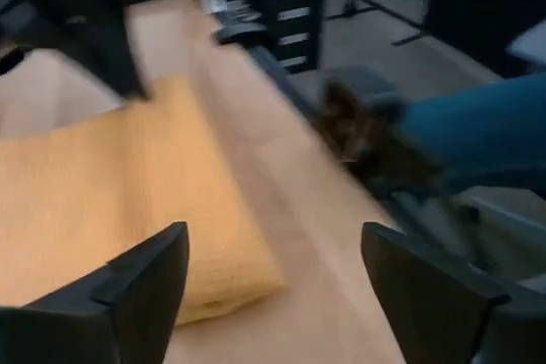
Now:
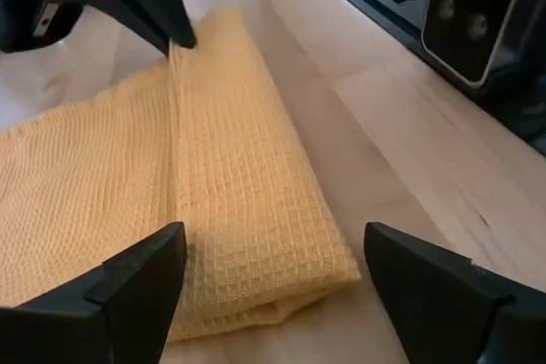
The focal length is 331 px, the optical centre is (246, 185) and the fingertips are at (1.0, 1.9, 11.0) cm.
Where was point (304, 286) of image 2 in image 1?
[254, 287]
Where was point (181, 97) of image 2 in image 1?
[144, 142]
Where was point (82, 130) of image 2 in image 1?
[37, 160]
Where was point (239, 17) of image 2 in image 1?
[188, 85]
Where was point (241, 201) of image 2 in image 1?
[205, 226]
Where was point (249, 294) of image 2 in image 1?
[207, 292]
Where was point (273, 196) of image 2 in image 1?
[230, 224]
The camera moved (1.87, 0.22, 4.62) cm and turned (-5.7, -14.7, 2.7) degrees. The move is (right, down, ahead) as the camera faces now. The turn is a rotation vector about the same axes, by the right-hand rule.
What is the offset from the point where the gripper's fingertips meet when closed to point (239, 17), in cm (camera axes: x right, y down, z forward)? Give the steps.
Match in image 1: (188, 85)
Lens distortion: small
Without the rotation = (188, 85) rotated by (5.7, 14.7, -2.7) degrees = (268, 50)
Parallax in y = 50 − 17 = 33 px
Pixels from centre = 50 − 185 = -135 px
Depth = (focal length × move down − pixels from centre × move ahead) ÷ parallax = (331 × 0.22 − (-135) × 4.62) ÷ 33 = (72.82 − (-623.7)) ÷ 33 = 696.52 ÷ 33 = 21.1 cm
Right of the camera = (x − centre x) × depth ÷ focal length = (239 − 246) × 21.1 ÷ 331 = -0.4 cm
Down from the camera = (y − centre y) × depth ÷ focal length = (17 − 185) × 21.1 ÷ 331 = -10.7 cm
From the fingertips = (right, down, depth) − fingertips = (-0.4, -10.7, 21.1) − (1.0, 1.9, 11.0) = (-1.4, -12.6, 10.1) cm
Between the fingers? no
